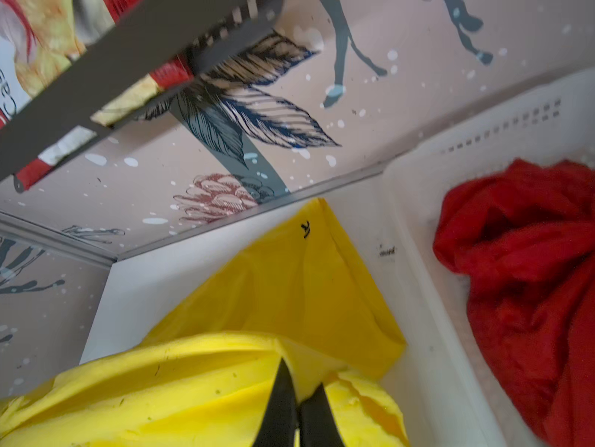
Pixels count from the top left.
* **point x=386, y=133 observed depth (inches):** 17.6
* **point x=263, y=408 depth estimate (inches):** 6.5
* **depth of point x=52, y=123 (inches):** 8.6
* **camera range to point x=472, y=315 (inches):** 11.4
* **point x=27, y=380 distance from lens (inches):** 23.2
* **estimated depth of point x=433, y=414 (inches):** 11.5
* **point x=501, y=160 depth value (inches):** 13.0
